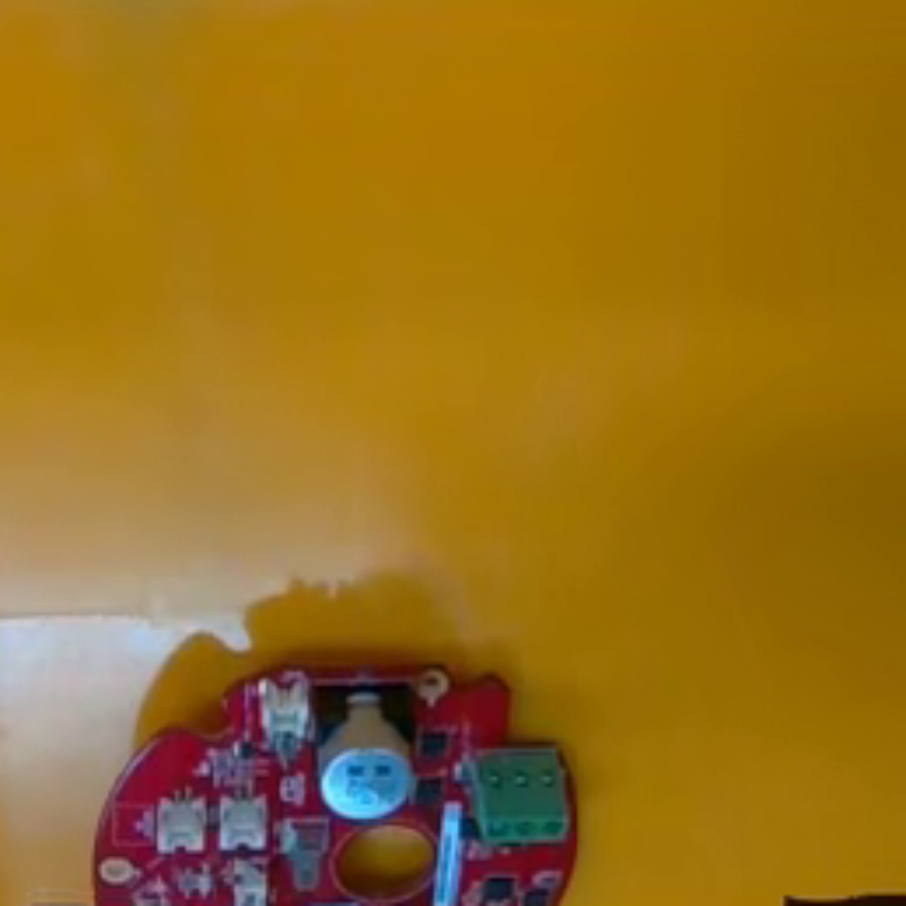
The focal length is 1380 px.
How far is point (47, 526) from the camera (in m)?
0.241
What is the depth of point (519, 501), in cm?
23.8
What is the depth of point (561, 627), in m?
0.249
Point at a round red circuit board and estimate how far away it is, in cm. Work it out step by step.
Position in the image: (344, 855)
Edges: (96, 862), (571, 862)
Size in the image = 571 - 96 = 475 px
Real size ≈ 8.9 cm
Depth = focal length × real size / size in the image = 1380 × 8.9 / 475 = 25.9 cm
